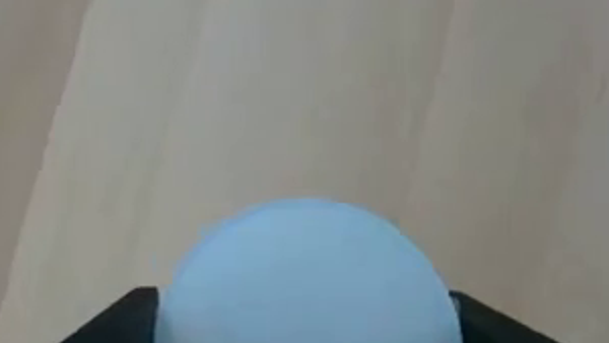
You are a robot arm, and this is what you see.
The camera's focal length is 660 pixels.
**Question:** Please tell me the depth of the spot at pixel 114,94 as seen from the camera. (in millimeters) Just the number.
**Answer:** 258

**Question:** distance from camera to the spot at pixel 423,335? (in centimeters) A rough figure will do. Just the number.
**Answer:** 9

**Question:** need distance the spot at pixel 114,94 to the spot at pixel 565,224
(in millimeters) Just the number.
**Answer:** 174

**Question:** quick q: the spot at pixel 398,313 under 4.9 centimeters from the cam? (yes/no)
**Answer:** no

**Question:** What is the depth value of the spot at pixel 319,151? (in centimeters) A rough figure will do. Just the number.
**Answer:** 25

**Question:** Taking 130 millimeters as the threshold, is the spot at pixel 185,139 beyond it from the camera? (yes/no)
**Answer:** yes

